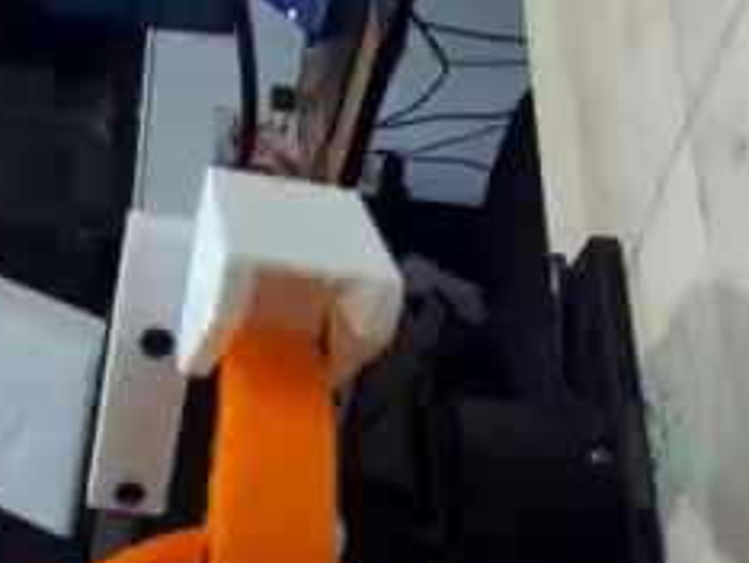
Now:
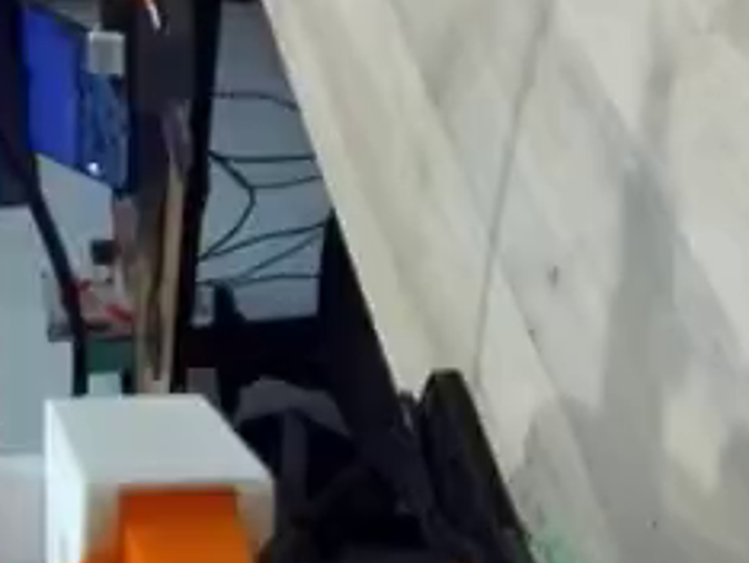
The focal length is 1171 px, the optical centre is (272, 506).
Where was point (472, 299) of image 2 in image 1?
[651, 167]
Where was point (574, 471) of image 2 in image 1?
[713, 357]
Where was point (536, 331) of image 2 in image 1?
[708, 209]
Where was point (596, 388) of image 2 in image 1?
out of view
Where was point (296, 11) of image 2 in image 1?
out of view
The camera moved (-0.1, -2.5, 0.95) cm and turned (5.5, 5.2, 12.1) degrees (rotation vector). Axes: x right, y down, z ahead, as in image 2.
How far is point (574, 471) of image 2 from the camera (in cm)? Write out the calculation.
Same point in image 1: (713, 357)
Lens distortion: small
Corrected for the turn = (713, 357) rotated by (-5.5, -5.2, -12.1) degrees = (565, 397)
Shift in y = 397 - 471 = -74 px
Pixels from centre = 397 - 506 = -109 px
Depth = (focal length · move down - pixels from centre · move ahead) / shift = (1171 · (-2.5) - (-109) · 0.95) / (-74) = (-2927.5 - (-103.55)) / (-74) = -2823.95 / (-74) = 38.2 cm
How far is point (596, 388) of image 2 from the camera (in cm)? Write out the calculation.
Same point in image 1: out of view, so can't triangulate
Depth ≈ 36.5 cm
